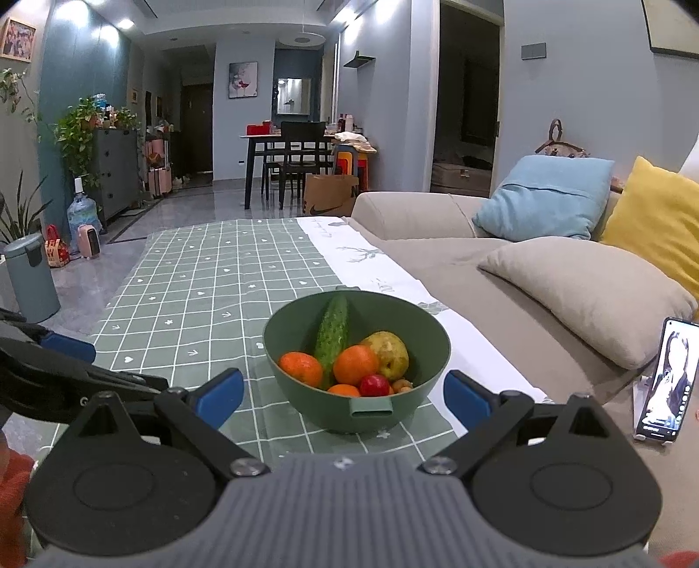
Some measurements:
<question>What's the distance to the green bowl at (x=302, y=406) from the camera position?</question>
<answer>Looks like 28.8 centimetres.</answer>
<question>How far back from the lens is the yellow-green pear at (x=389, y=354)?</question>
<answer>That's 34.8 centimetres.</answer>
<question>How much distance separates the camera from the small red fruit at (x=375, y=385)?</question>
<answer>29.5 centimetres from the camera.</answer>
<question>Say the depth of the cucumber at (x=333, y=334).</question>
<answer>About 36.6 centimetres.</answer>
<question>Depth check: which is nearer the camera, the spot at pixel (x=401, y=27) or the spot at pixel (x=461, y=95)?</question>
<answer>Should be the spot at pixel (x=401, y=27).</answer>
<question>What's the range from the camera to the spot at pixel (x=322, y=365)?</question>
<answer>Maybe 34.0 centimetres.</answer>
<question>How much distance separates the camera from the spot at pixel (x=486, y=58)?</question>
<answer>Around 321.1 centimetres.</answer>
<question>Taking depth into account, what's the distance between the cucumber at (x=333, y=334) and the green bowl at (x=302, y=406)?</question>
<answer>Estimated: 10.1 centimetres.</answer>
